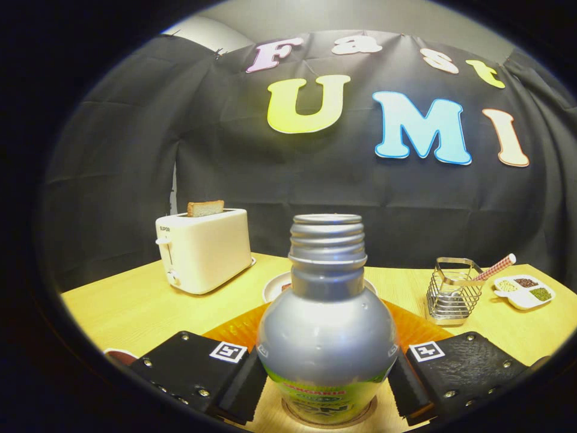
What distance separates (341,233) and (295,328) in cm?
4.8

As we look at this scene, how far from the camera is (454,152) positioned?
0.41m

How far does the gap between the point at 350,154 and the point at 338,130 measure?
104 mm

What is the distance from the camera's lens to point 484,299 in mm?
184

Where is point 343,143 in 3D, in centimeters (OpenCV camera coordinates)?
(15.5, -25.5, 53.9)

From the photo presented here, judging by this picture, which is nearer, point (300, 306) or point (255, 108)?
point (300, 306)

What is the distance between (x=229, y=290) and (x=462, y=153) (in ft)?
2.44

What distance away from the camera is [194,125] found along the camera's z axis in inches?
31.08

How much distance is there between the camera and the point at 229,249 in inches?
16.00

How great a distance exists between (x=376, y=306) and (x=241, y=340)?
7.1 cm

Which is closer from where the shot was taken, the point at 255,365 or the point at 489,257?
the point at 255,365

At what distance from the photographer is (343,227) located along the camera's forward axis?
0.242 feet

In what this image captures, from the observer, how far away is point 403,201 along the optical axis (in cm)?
48.4

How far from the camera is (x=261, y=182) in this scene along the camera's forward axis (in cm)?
65.0

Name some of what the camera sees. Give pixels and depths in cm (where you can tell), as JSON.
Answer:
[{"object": "round coaster", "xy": [366, 411]}, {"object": "upright bottle", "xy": [327, 336], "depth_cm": 6.0}]

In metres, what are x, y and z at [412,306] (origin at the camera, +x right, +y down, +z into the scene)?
(0.176, 0.155, 0.220)

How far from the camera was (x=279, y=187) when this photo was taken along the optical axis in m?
0.62
